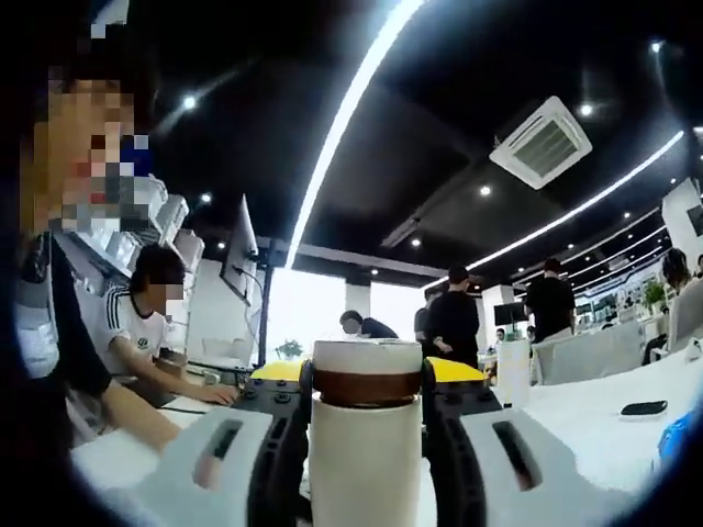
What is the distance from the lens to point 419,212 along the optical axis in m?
3.23

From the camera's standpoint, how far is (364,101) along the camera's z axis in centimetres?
178.2

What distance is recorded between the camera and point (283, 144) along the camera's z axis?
2208 millimetres

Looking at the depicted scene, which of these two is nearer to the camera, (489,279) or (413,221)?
(413,221)

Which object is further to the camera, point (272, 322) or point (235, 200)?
point (272, 322)

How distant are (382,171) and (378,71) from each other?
123.8 cm

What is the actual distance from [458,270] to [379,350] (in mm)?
2203

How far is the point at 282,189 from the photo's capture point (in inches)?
111.79

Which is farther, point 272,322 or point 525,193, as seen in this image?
point 272,322

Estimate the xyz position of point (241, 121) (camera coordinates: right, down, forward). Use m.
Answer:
(-1.268, -1.406, 1.865)

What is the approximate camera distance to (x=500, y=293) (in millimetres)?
5050

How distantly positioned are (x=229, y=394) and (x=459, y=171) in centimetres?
286.7

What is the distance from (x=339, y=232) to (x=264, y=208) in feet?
4.28

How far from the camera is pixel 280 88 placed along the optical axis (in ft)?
5.26

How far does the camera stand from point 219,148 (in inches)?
84.25

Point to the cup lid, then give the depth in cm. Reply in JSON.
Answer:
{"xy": [366, 371], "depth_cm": 9.5}

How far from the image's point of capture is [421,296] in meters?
5.58

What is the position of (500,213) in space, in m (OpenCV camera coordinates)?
(2.095, -0.656, 3.061)
